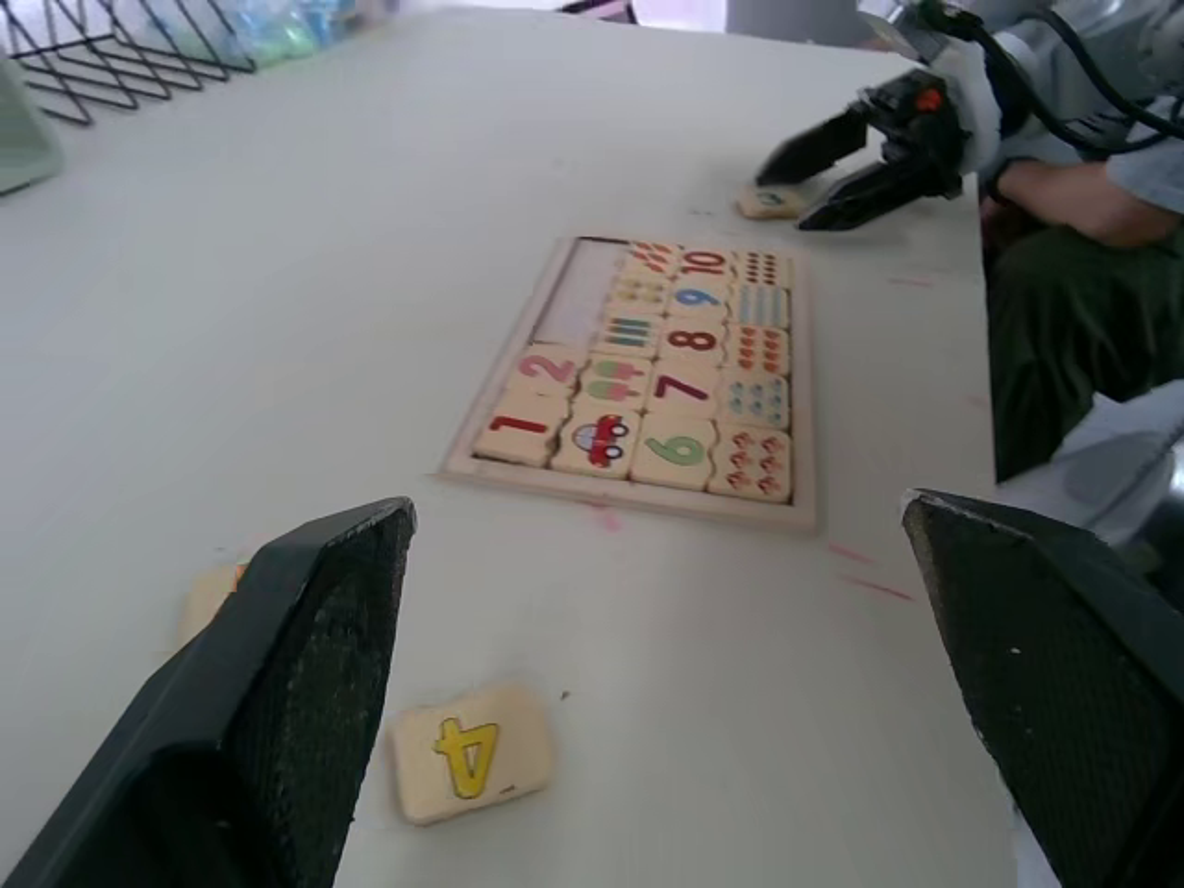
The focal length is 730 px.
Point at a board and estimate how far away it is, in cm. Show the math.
Position in the image: (652, 378)
Opposite edges: (503, 351), (813, 394)
Apparent span = √((813 − 503)² + (394 − 351)²) = 313 px
True span ≈ 12.8 cm
Distance from the camera = focal length × true span / apparent span = 730 × 12.8 / 313 = 29.9 cm
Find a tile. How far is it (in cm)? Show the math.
Position in the image: (478, 750)
Opposite edges: (396, 773), (549, 731)
Apparent span = √((549 − 396)² + (773 − 731)²) = 159 px
True span ≈ 3.8 cm
Distance from the camera = focal length × true span / apparent span = 730 × 3.8 / 159 = 17.4 cm
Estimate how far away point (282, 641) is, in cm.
6.1
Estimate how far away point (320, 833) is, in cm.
6.8
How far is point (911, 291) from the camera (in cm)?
36.4
